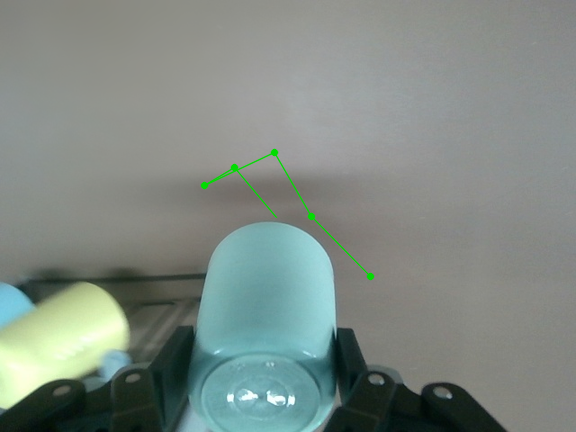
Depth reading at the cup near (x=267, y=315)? Roughly 12.6 centimetres.
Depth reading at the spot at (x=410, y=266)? Roughly 38.4 centimetres.
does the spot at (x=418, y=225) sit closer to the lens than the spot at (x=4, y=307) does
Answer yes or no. No.
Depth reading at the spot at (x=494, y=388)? Roughly 41.3 centimetres.
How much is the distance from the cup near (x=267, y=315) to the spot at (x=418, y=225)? Roughly 28.9 centimetres.
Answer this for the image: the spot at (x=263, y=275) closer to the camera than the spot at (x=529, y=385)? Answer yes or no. Yes.
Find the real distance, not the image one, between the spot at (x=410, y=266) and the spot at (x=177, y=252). Roughly 25.7 centimetres.
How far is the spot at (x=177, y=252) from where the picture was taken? Roughly 38.5 centimetres.
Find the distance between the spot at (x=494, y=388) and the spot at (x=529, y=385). Roughly 4.1 centimetres.
